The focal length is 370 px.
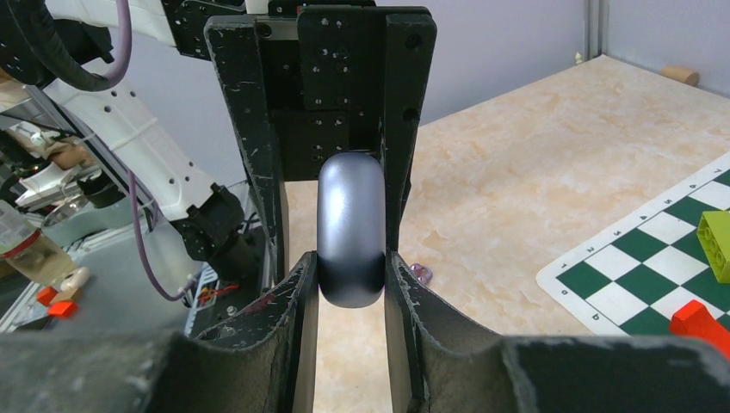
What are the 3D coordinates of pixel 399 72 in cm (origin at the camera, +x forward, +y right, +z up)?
(16.3, 1.5, 6.0)

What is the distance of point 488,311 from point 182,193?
388 mm

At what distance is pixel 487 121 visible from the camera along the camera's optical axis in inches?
27.09

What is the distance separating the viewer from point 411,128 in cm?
17.2

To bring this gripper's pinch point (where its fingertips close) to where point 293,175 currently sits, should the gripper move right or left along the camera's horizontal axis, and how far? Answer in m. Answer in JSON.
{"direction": "left", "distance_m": 0.038}

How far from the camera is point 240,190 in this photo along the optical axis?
81.4 cm

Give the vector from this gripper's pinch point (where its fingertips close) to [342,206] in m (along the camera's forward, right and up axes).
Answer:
(-0.014, -0.004, 0.022)

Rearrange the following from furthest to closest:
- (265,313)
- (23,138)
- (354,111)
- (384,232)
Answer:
1. (23,138)
2. (354,111)
3. (384,232)
4. (265,313)

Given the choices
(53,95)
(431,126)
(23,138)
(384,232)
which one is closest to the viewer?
(384,232)

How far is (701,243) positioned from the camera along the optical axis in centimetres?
37.0

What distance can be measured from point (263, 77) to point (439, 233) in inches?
15.36

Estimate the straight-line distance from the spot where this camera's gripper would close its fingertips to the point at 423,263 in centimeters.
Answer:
34.4

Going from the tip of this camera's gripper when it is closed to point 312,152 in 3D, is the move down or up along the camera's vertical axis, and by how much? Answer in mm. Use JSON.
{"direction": "up", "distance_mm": 52}

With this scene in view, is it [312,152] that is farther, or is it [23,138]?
[23,138]

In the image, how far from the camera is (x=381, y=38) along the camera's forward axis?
164 millimetres

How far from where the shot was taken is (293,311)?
88mm

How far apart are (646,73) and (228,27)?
74.1 centimetres

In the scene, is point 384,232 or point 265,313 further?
point 384,232

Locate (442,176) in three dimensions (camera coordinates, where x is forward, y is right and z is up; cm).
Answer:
(60.7, 12.5, 5.3)

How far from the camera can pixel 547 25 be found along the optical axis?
749 mm

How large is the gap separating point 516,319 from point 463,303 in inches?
2.31

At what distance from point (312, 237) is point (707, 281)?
48.0 centimetres

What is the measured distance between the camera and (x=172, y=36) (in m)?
0.276

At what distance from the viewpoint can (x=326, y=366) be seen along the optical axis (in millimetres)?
413

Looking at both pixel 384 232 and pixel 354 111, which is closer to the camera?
pixel 384 232

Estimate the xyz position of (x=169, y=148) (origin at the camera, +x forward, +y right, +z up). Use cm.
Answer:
(45.3, -24.0, 7.4)

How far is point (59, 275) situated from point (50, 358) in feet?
3.141
